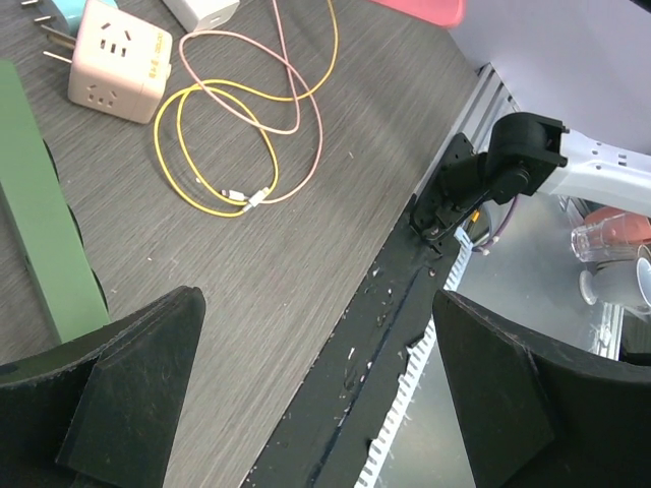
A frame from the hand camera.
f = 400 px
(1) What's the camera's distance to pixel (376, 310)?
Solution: approx. 43.7 centimeters
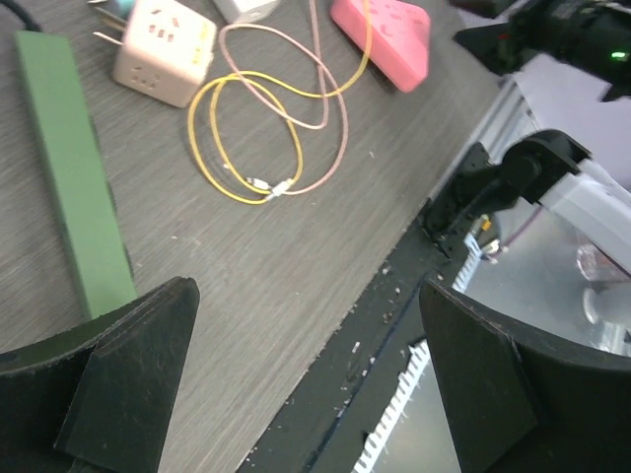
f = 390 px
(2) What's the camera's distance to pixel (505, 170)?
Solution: approx. 44.5 centimeters
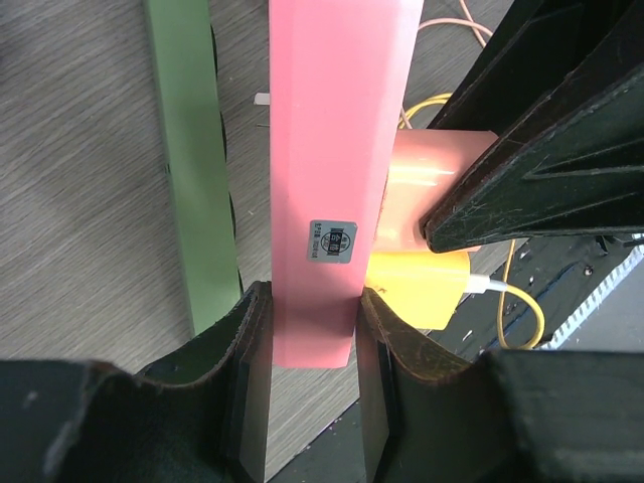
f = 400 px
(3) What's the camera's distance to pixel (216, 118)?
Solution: approx. 20.4 centimeters
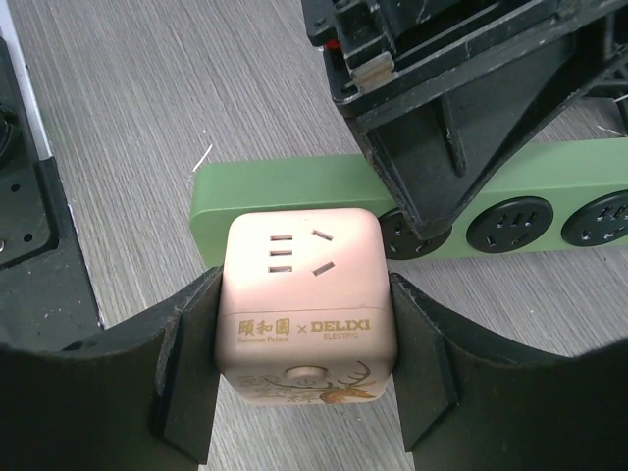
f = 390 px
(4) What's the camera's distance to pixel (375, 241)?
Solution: approx. 13.1 centimeters
